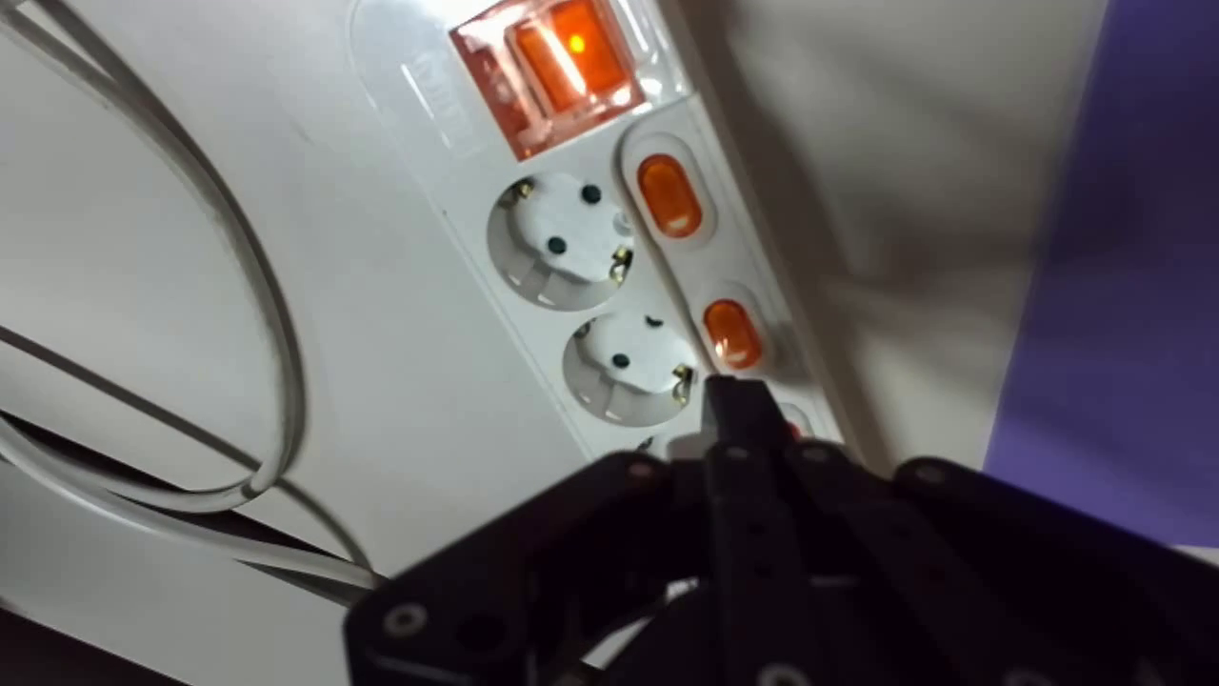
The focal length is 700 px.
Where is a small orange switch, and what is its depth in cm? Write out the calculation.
Pixel: (667, 189)
Opposite edges: (650, 156), (688, 235)
Size in the image = √((688 − 650)² + (235 − 156)²) = 88 px
Actual size ≈ 2.2 cm
Distance from the camera = focal length × actual size ÷ size in the image = 700 × 2.2 ÷ 88 = 17.5 cm
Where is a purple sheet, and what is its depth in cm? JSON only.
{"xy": [1107, 422], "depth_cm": 22.5}
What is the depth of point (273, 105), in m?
0.218
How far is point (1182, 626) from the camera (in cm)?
8.9
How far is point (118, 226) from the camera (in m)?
0.249
